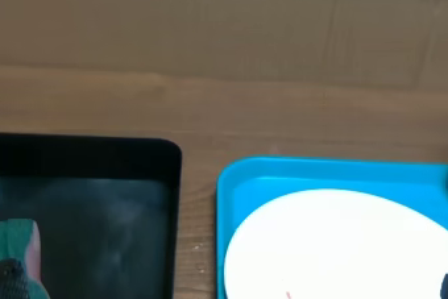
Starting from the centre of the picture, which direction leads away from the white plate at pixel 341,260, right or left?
left
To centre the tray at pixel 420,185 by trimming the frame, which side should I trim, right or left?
left
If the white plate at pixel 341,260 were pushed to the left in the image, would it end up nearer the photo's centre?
yes
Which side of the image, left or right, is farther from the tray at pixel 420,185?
left
